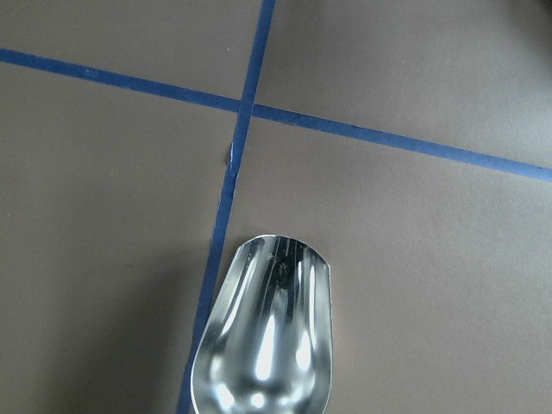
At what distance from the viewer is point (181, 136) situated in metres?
0.306

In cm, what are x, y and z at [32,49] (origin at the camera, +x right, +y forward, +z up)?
(-18.3, 29.8, 11.7)

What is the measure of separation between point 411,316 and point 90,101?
301mm

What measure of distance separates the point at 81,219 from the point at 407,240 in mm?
253

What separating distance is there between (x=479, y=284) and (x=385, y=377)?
0.107 meters

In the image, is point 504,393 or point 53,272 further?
point 504,393

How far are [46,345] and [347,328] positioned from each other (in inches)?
9.12

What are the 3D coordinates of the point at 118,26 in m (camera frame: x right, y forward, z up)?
(-0.120, 0.302, 0.136)

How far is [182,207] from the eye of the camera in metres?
0.307

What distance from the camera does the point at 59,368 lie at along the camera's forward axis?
0.993 ft

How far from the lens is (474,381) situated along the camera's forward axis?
1.066ft

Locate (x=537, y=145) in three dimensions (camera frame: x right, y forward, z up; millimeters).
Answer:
(213, 325, 49)

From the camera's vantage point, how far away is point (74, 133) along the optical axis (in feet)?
0.986

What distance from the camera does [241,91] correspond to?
30.8 cm

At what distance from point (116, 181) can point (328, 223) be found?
16.6 cm

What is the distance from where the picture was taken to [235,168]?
30.9 centimetres

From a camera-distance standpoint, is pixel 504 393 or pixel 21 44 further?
pixel 504 393

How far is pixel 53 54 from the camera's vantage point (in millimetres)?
299

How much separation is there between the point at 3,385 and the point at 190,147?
0.752ft

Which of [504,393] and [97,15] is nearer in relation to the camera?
[97,15]

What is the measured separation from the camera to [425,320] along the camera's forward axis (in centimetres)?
32.1
